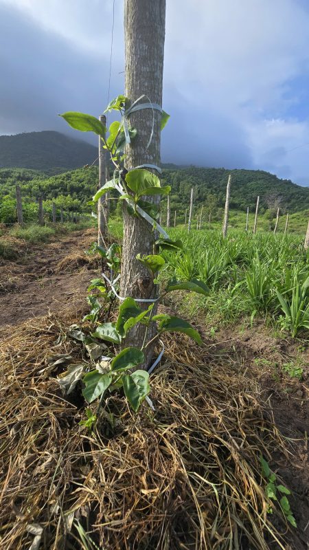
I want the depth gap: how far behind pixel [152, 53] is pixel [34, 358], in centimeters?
14.0
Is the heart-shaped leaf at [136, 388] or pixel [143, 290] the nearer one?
heart-shaped leaf at [136, 388]
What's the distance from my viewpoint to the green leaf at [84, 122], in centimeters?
91.8
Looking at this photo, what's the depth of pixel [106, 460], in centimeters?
82.6
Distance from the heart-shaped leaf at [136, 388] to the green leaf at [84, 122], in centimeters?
78.5
